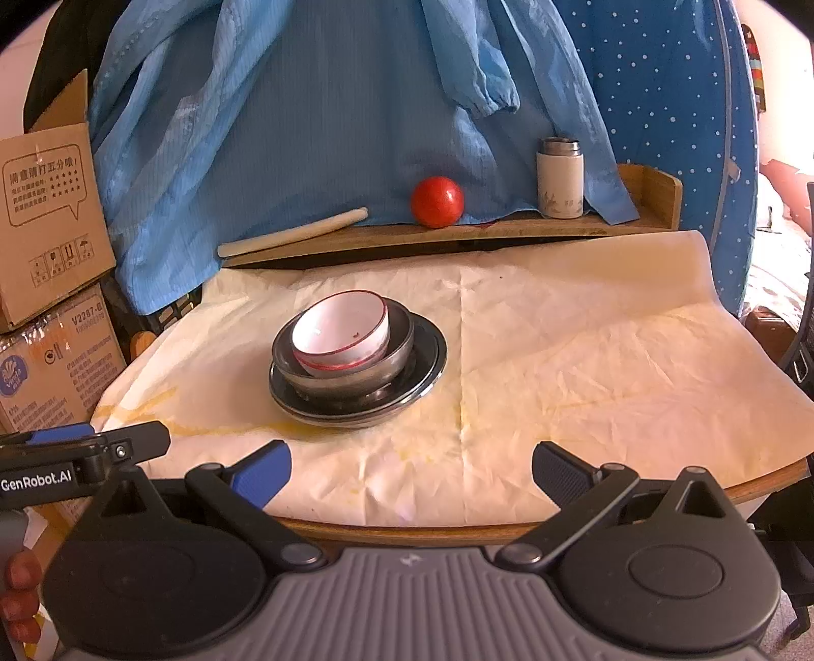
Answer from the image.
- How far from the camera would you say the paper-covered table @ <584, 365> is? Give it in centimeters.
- The camera is 33.9cm from the paper-covered table @ <584, 365>.
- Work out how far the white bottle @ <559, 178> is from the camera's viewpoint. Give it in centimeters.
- Close to 44.7cm.
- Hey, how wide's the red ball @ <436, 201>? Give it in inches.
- Around 2.8in, I'd say.
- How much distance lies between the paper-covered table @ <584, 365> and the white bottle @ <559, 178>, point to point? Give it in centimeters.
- ~27.2cm
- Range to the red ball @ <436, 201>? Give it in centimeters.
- 46.6cm.
